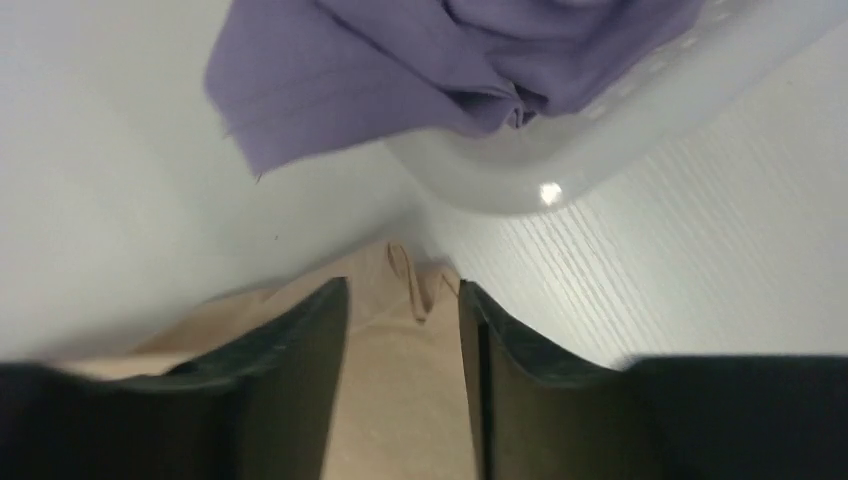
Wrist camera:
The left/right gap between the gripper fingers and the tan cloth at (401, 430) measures 5 mm to the left.
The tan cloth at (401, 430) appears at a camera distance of 261 mm.
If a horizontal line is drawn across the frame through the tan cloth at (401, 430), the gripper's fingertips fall above it.
